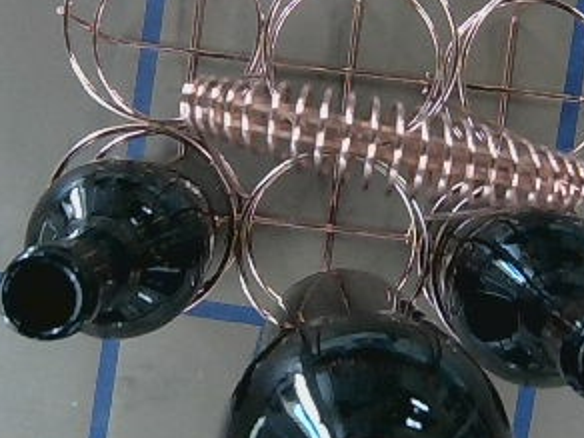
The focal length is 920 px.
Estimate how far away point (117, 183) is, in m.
0.35
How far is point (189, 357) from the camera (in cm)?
52.5
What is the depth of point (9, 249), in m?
0.52
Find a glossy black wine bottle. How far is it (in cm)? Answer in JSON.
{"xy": [113, 263], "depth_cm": 29.4}
